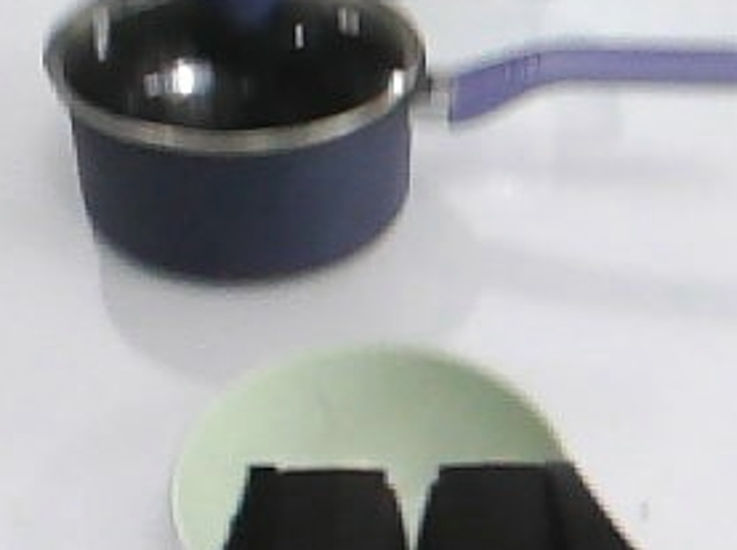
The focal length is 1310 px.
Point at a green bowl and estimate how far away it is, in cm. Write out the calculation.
Pixel: (411, 413)
Edge pixels: (175, 483), (541, 414)
Size in pixels = √((541 - 175)² + (483 - 414)²) = 372 px
Physical size ≈ 13.0 cm
Distance from the camera = focal length · physical size / size in pixels = 1310 · 13.0 / 372 = 45.8 cm
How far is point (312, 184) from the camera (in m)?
0.567
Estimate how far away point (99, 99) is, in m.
0.573
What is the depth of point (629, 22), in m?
0.825
